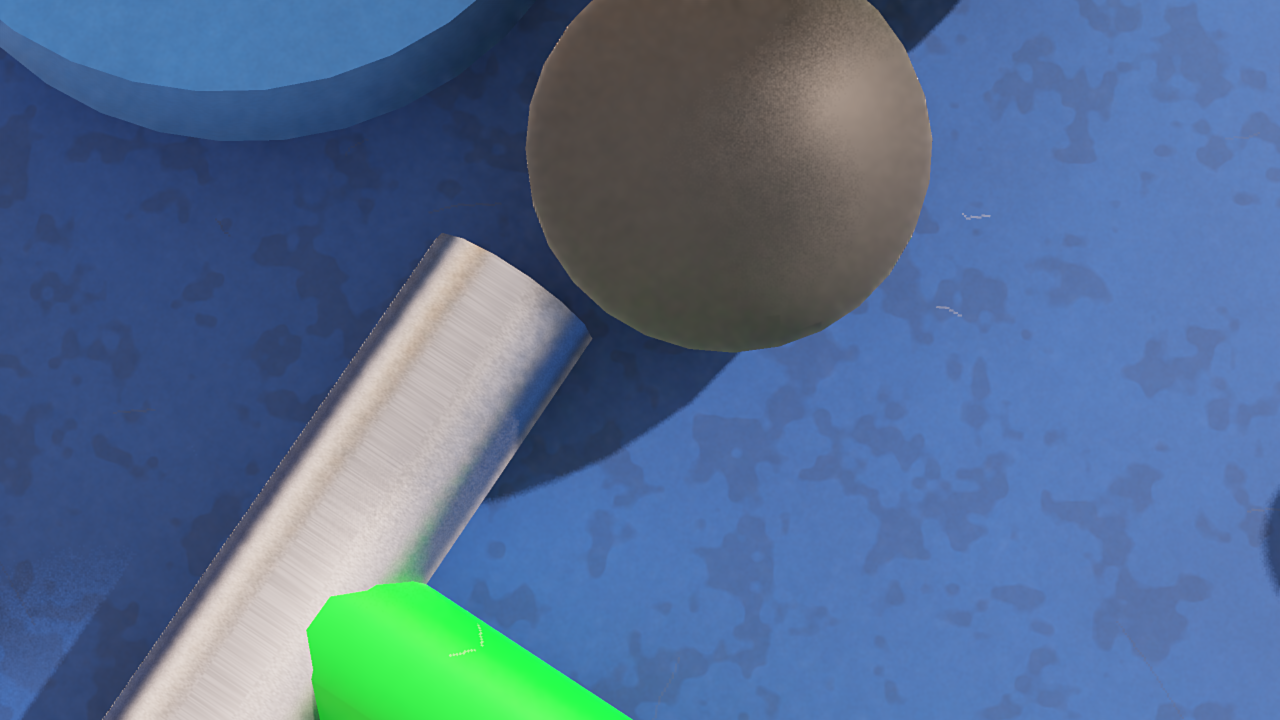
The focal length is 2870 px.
Measured in 3D, the distance from point 522,195 to the ball @ 728,163 is 63 mm.
From the viewpoint of this photo, the ball @ 728,163 is 374 mm away.
Point 526,72 and point 69,480 sit about 91 mm from each other.
The actual distance between point 283,702 and point 430,596 is close to 25 mm.
Point 430,596 has a depth from the camera of 397 mm.
The camera sees point 1118,135 at a depth of 433 mm.
As far as I can tell, point 323,639 is 389 mm from the camera.
The depth of point 283,702 is 389 mm.
